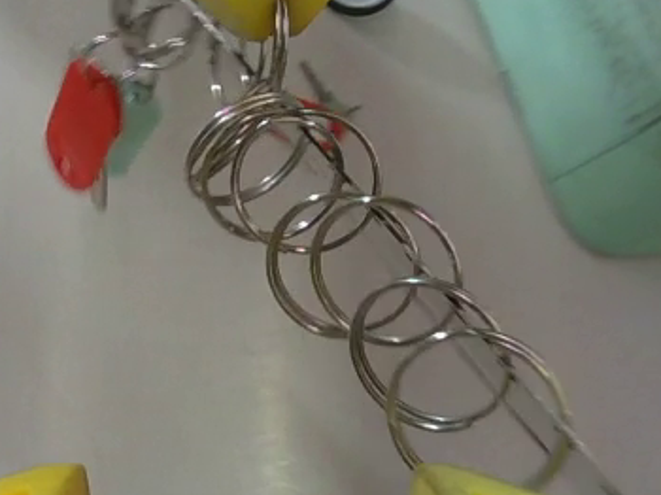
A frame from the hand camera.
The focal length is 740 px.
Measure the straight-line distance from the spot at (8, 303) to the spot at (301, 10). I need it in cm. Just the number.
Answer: 16.7
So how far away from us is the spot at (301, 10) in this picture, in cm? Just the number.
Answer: 11.6
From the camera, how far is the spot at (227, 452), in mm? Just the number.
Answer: 263
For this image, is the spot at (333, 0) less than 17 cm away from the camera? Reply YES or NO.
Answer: NO.
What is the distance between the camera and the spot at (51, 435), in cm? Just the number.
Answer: 23.0
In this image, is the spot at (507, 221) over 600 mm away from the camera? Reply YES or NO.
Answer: NO.
